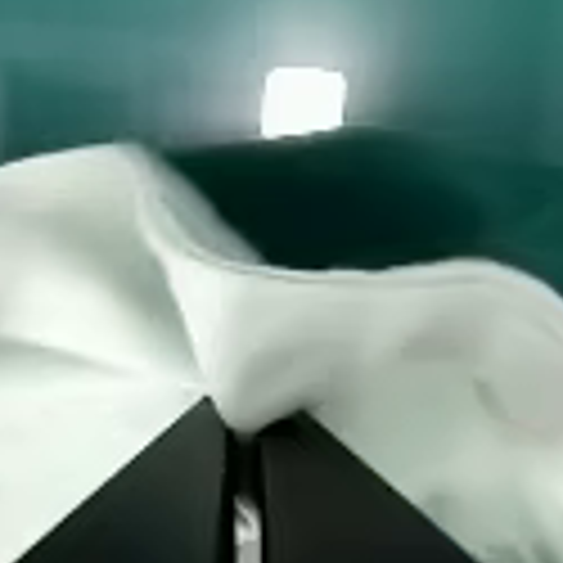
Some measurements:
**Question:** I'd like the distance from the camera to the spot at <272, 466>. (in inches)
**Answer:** Maybe 5.3 inches.

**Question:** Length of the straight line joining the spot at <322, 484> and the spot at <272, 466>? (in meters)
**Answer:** Close to 0.009 meters.

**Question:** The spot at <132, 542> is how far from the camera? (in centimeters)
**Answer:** 11.1 centimeters, roughly.

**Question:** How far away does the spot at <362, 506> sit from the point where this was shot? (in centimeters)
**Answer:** 12.0 centimeters.

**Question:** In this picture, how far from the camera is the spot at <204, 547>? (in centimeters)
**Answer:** Maybe 11.8 centimeters.

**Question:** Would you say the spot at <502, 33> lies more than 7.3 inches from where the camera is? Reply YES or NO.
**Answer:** YES

